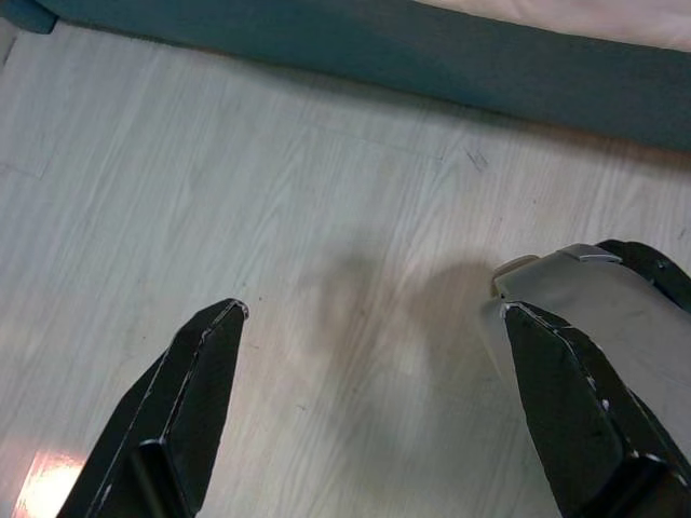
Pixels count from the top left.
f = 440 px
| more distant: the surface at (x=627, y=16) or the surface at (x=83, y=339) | the surface at (x=83, y=339) |
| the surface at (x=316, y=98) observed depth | 52.8 cm |
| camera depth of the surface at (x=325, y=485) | 43.8 cm |
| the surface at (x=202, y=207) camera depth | 52.9 cm |
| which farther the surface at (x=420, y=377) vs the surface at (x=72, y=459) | the surface at (x=72, y=459) |
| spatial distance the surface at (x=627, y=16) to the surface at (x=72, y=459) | 66.7 cm |
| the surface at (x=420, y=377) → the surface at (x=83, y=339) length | 41.2 cm |
